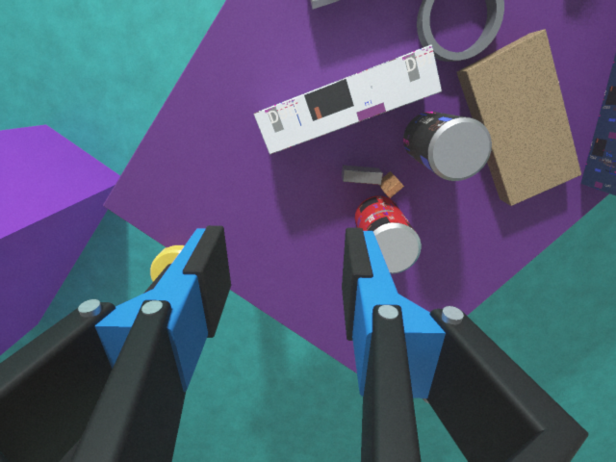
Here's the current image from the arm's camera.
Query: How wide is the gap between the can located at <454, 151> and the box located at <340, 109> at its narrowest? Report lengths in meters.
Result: 0.025
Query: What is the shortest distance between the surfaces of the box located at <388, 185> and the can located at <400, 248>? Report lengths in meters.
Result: 0.012
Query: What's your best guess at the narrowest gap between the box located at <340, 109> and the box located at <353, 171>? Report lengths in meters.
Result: 0.057
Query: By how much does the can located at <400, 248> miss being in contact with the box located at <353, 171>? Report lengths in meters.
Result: 0.024
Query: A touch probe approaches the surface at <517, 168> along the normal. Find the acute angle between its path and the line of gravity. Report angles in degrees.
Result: 0
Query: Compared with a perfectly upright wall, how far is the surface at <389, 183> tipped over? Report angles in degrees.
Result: 1
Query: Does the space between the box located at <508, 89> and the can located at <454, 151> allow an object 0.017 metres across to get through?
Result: yes
